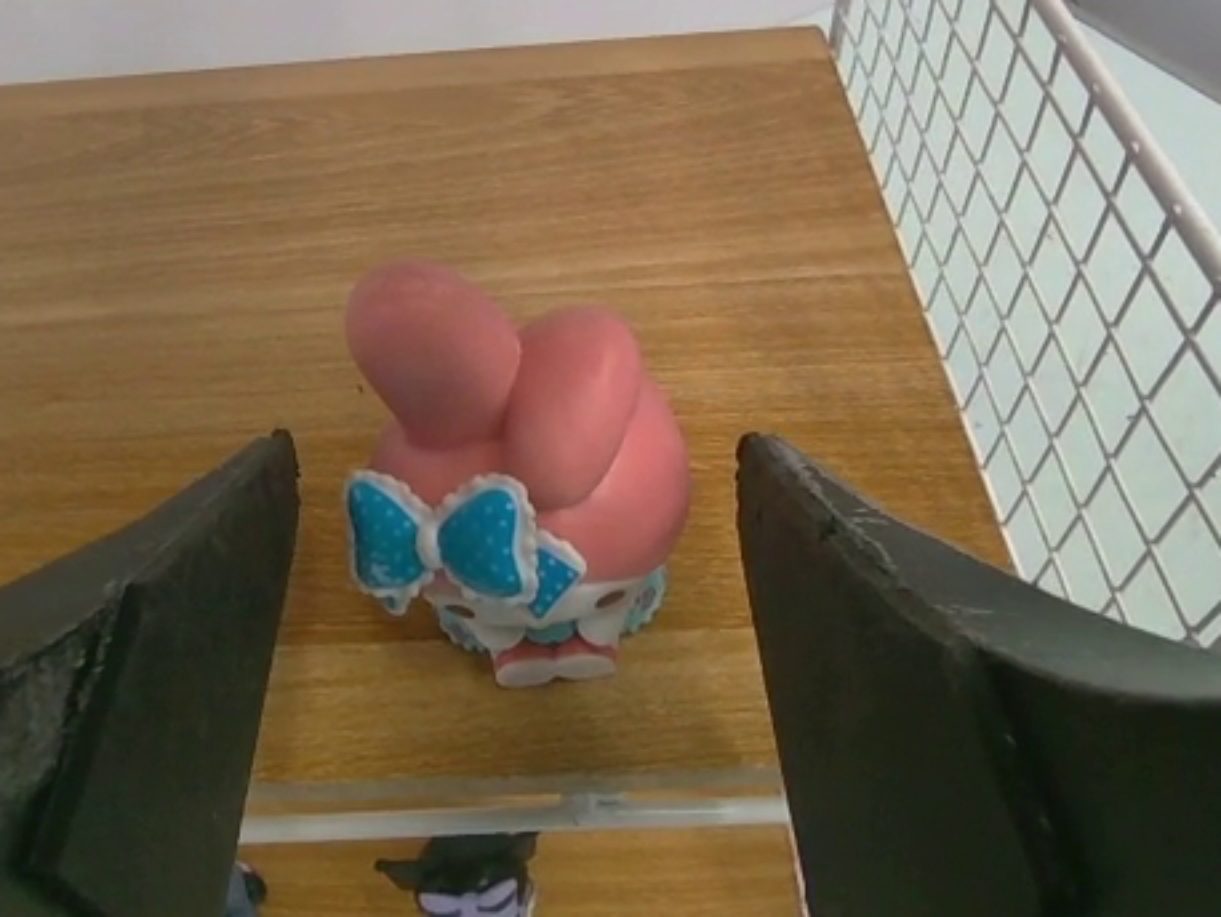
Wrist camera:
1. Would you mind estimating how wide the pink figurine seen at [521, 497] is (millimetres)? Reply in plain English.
The span of the pink figurine seen at [521, 497] from edge to edge is 42 millimetres.
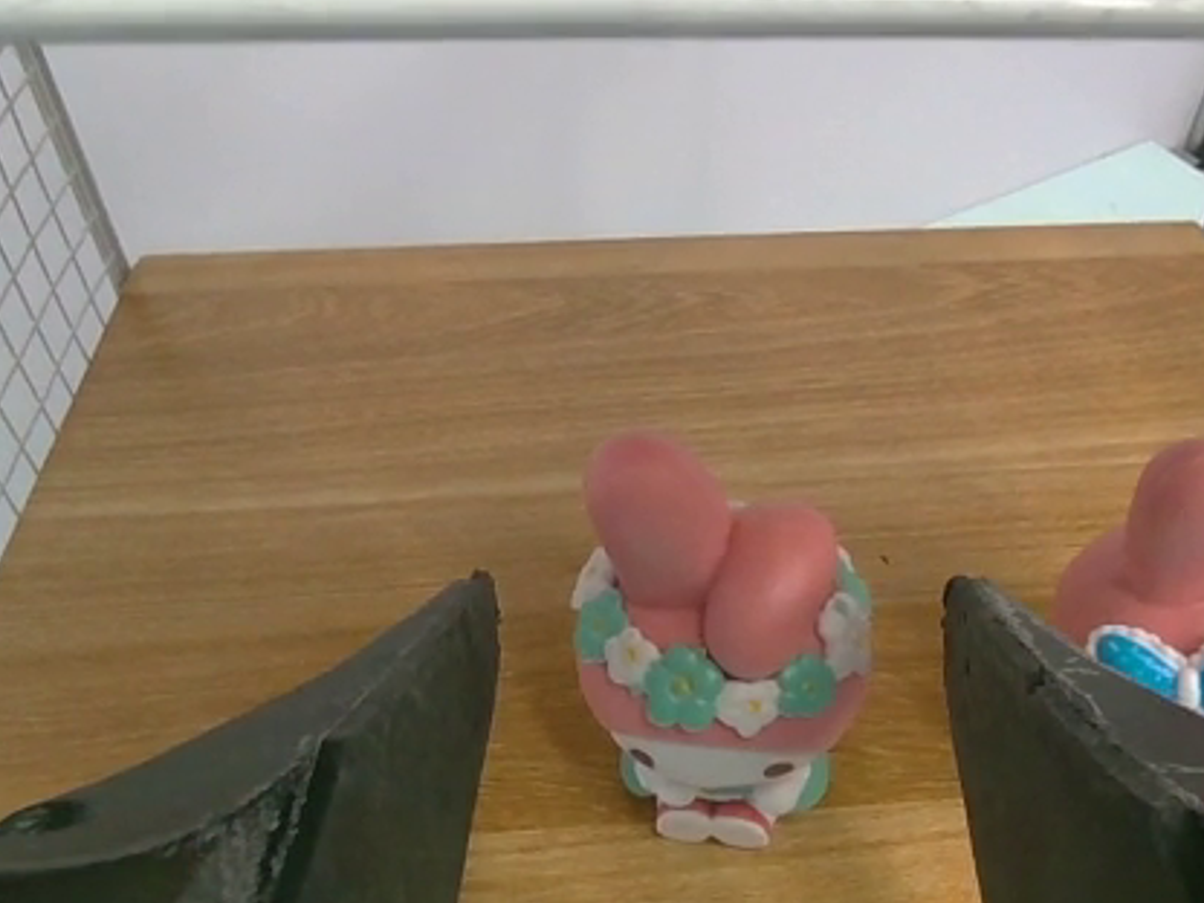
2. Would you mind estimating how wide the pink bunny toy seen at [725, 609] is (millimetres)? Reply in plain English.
The span of the pink bunny toy seen at [725, 609] from edge to edge is 42 millimetres.
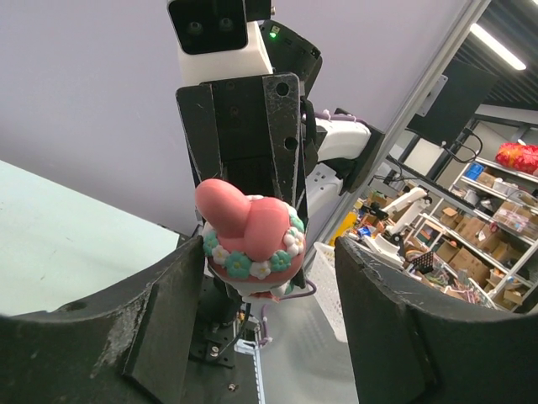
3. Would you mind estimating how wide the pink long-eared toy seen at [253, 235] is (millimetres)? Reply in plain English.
The span of the pink long-eared toy seen at [253, 235] from edge to edge is 43 millimetres.
